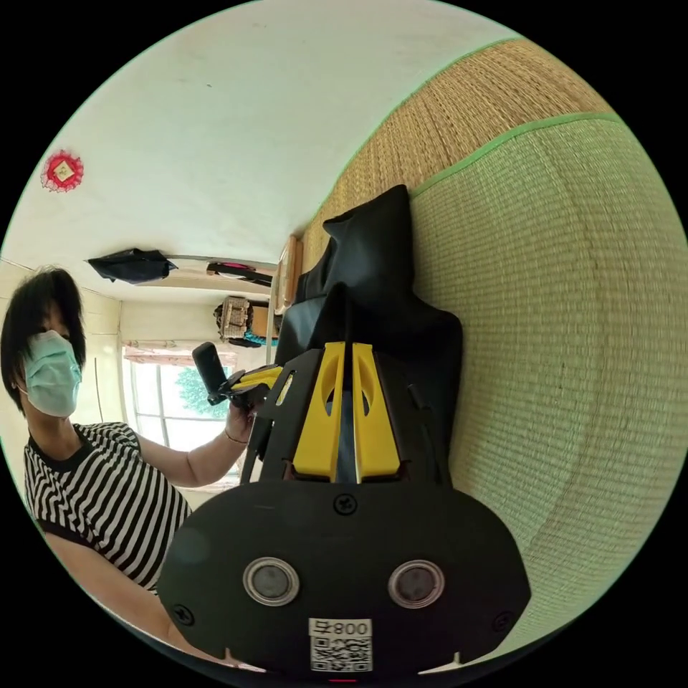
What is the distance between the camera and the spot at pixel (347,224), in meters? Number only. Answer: 0.366
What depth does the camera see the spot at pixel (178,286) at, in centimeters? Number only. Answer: 219.6
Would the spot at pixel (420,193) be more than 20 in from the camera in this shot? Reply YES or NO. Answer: NO.
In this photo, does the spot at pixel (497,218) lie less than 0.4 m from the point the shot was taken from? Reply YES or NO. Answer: YES.
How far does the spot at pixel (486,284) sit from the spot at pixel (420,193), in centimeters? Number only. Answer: 22.3
